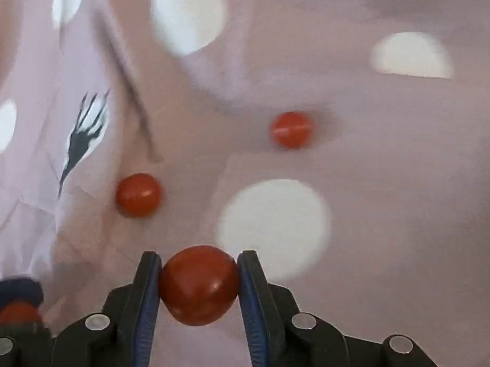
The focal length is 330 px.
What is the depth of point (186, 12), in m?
0.250
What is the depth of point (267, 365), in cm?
6.8
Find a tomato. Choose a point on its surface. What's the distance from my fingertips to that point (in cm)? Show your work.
Where the fingertips would meet: at (203, 265), depth ≈ 12.9 cm
Tomato: at (199, 282), depth ≈ 10.8 cm
Forward = object depth - fingertip depth = 10.8 - 12.9 = -2.1 cm
Right of the fingertips ≈ -0.1 cm
Down from the fingertips ≈ 0.0 cm
Distance = sqrt(forward^2 + right^2 + down^2) = sqrt((-2.1)^2 + (-0.1)^2 + 0.0^2) = 2.1 cm
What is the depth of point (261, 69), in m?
0.242
